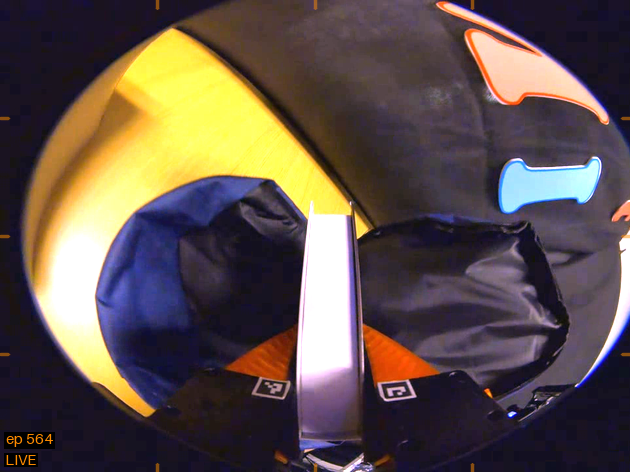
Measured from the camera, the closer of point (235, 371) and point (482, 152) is point (235, 371).
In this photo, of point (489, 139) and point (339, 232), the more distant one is point (489, 139).
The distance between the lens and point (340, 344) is 89 millimeters.
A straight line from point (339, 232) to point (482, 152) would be 261 millimeters long.
